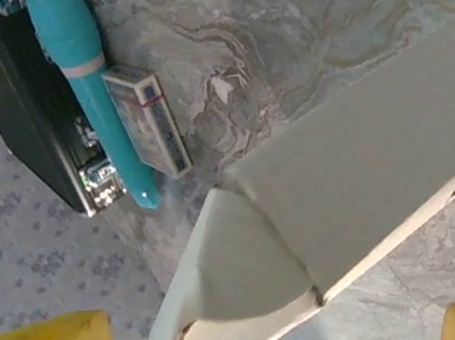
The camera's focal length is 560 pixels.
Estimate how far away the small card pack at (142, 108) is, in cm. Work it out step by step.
Physical span ≈ 9.6 cm
Endpoints: (124, 66), (172, 177)
Span in the image = √((172 − 124)² + (177 − 66)²) = 121 px
Depth = focal length × physical span / span in the image = 560 × 9.6 / 121 = 44.4 cm
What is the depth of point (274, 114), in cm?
32.5
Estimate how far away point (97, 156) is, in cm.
54.9
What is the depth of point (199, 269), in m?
0.09
